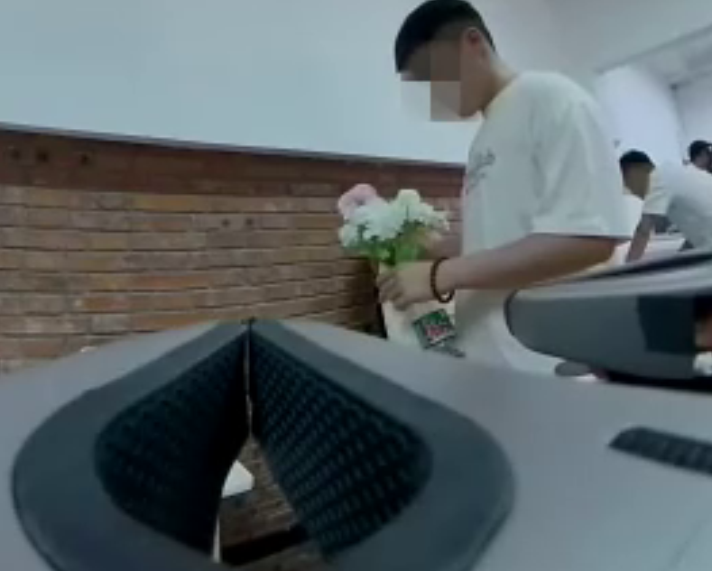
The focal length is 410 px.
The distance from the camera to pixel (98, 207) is 96.8 centimeters.
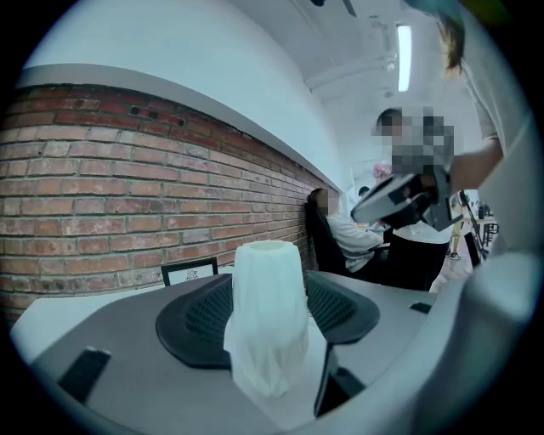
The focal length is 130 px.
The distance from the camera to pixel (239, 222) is 62.3 centimeters.
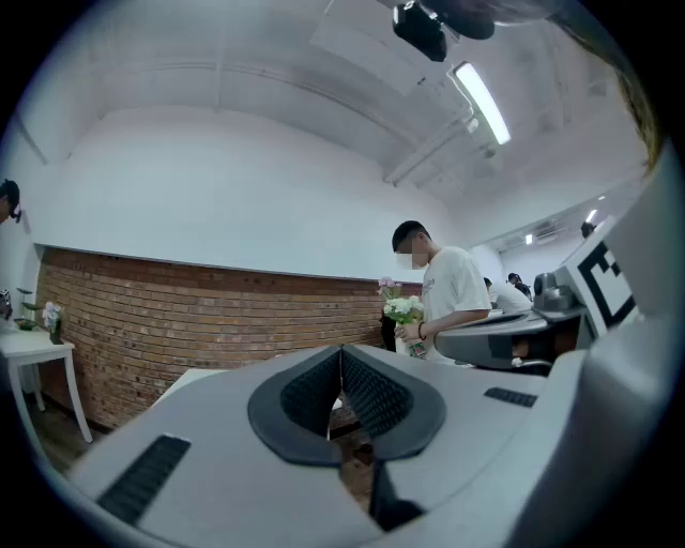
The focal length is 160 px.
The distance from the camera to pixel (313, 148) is 144.7 centimeters.
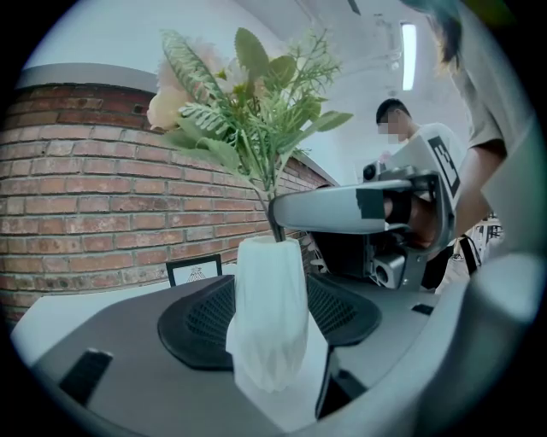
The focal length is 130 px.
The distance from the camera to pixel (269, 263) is 8.3 centimeters.
